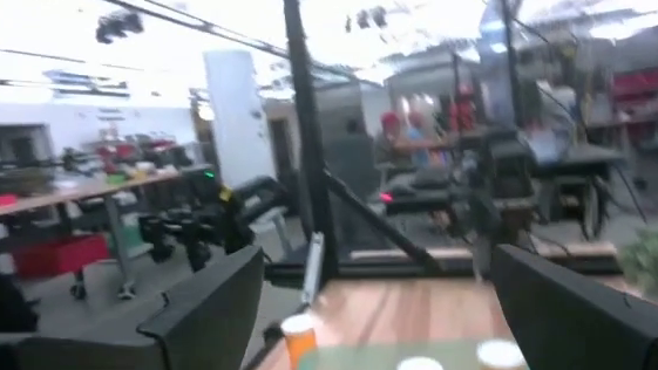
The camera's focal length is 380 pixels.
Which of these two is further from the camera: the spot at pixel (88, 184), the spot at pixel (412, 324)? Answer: the spot at pixel (88, 184)
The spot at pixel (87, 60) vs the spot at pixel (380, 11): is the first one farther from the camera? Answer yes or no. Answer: yes
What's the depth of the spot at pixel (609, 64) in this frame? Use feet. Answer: 10.3 ft
